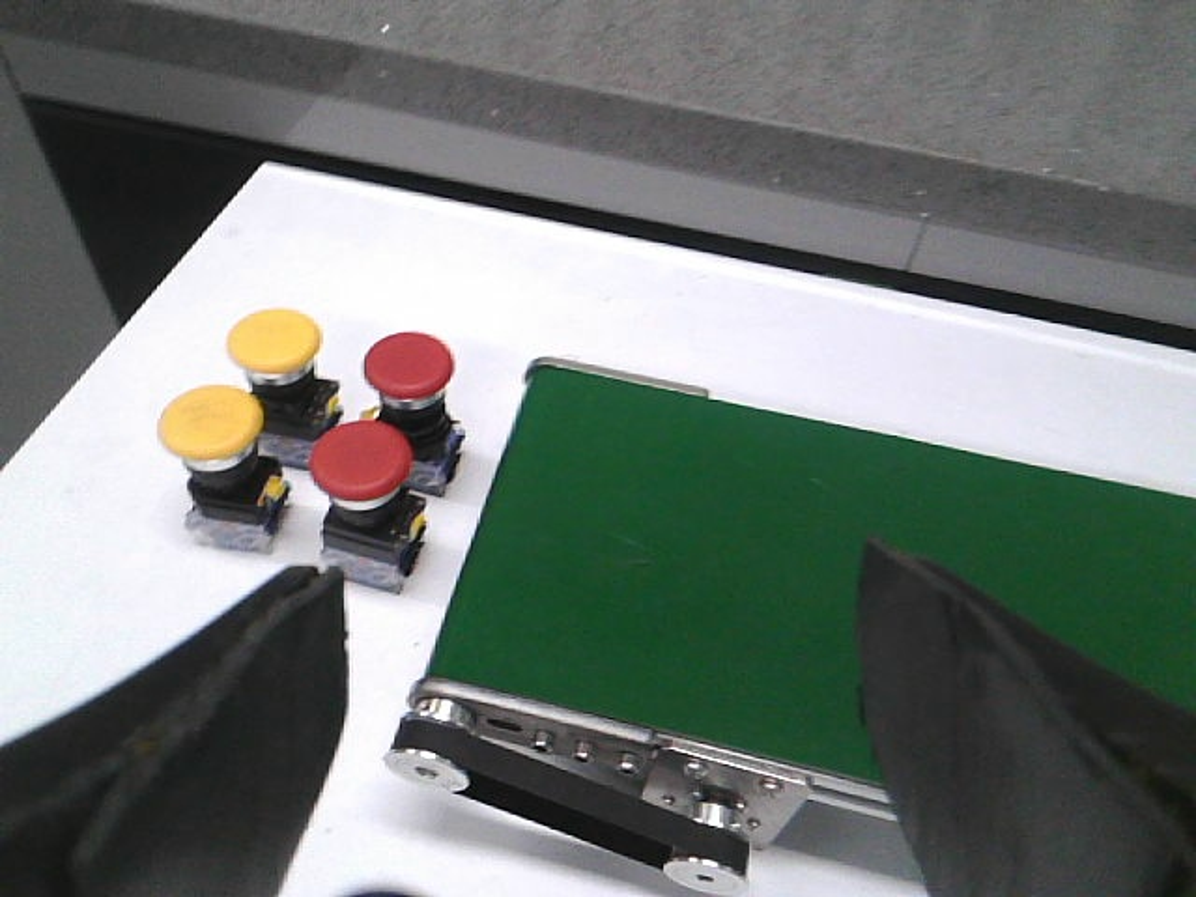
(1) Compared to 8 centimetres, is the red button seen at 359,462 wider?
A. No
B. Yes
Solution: A.
